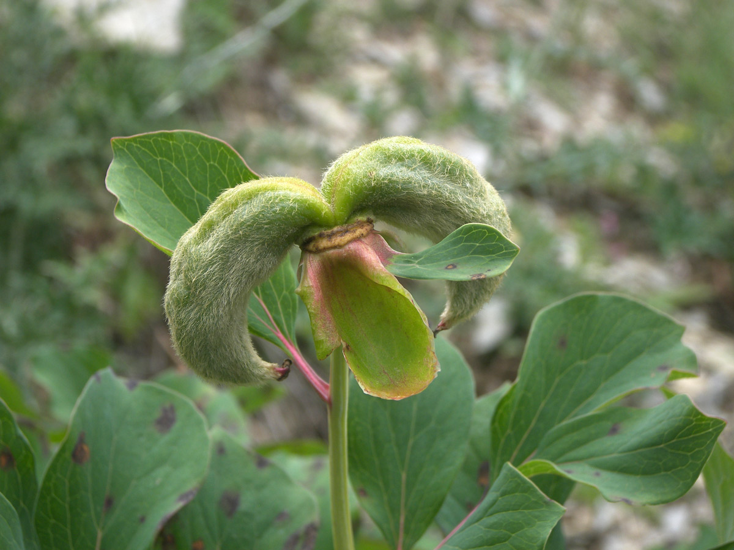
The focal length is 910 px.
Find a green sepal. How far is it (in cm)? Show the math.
Pixel: (367, 319)
Opposite edges: (318, 253), (421, 390)
Size in the image = √((421 − 318)² + (390 − 253)²) = 171 px
Physical size ≈ 2.8 cm
Distance = focal length × physical size ÷ size in the image = 910 × 2.8 ÷ 171 = 14.9 cm
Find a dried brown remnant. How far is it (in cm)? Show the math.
Pixel: (337, 236)
Opposite edges: (301, 249), (374, 224)
Size in the image = √((374 − 301)² + (249 − 224)²) = 77 px
Physical size ≈ 1.2 cm
Distance = focal length × physical size ÷ size in the image = 910 × 1.2 ÷ 77 = 14.2 cm
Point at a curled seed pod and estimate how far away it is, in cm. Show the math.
Pixel: (234, 272)
Opposite edges: (193, 368), (276, 177)
Size in the image = √((276 − 193)² + (368 − 177)²) = 208 px
Physical size ≈ 3.4 cm
Distance = focal length × physical size ÷ size in the image = 910 × 3.4 ÷ 208 = 14.9 cm
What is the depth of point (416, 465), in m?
0.191
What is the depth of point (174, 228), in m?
0.174
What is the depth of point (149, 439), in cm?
18.6
